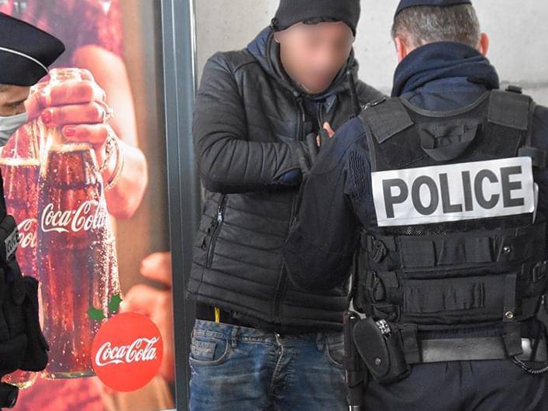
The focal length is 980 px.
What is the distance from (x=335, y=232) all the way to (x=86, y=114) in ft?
3.95

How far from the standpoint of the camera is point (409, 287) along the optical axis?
2231 millimetres

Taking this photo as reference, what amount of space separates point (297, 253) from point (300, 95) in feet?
1.97

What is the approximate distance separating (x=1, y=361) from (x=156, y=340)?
1120 mm

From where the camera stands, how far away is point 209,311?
2776 mm

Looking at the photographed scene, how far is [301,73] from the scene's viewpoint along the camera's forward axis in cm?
276

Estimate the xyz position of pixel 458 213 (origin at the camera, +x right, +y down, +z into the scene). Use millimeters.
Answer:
(405, 18, 2188)

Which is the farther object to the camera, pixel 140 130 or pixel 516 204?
pixel 140 130

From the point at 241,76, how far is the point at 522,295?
102cm

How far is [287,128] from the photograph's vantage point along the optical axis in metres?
2.81

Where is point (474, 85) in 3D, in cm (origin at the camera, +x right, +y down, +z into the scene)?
(46, -27, 227)

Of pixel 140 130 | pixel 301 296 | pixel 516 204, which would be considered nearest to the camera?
pixel 516 204

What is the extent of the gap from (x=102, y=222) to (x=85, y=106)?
384mm

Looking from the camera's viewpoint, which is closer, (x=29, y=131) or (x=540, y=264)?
(x=540, y=264)

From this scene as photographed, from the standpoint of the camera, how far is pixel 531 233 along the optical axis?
225 centimetres

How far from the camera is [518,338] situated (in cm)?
224

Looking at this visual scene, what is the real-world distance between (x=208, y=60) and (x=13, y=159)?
73 cm

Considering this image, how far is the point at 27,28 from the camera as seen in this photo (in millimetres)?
2252

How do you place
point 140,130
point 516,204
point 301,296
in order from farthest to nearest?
point 140,130
point 301,296
point 516,204

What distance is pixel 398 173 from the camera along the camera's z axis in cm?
218

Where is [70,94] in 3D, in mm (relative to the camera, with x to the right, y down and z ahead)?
(-657, -360, 3143)

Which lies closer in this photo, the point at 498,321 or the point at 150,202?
the point at 498,321

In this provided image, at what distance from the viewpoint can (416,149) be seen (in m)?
2.19
